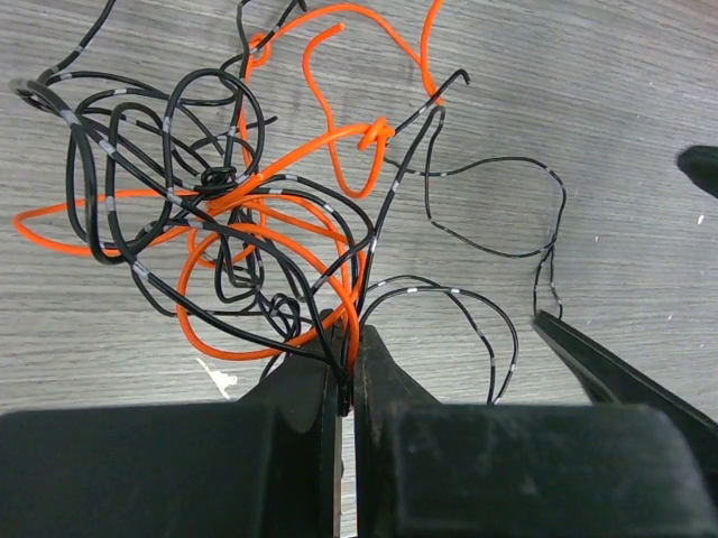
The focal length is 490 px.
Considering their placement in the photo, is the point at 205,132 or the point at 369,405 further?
the point at 205,132

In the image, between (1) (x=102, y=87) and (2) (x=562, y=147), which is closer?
(1) (x=102, y=87)

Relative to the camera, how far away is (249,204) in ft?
0.405

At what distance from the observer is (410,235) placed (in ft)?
0.685

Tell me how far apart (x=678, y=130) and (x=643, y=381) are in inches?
6.48

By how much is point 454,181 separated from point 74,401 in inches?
6.81

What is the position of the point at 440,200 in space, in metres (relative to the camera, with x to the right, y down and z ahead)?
(0.035, -0.030, 0.209)

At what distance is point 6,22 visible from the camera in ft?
0.445

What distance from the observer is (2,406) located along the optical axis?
0.554 feet

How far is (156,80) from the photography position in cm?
15.4

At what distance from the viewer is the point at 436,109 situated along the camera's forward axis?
0.191m

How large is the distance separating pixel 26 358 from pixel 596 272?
0.861 ft

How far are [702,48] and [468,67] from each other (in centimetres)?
13.6

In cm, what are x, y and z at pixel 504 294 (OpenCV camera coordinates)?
(7.2, 1.2, 24.0)

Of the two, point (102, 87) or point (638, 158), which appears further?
point (638, 158)

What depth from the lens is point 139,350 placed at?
0.181 metres

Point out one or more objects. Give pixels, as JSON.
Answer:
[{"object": "cables", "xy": [220, 224]}]

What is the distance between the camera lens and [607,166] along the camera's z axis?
0.239 metres
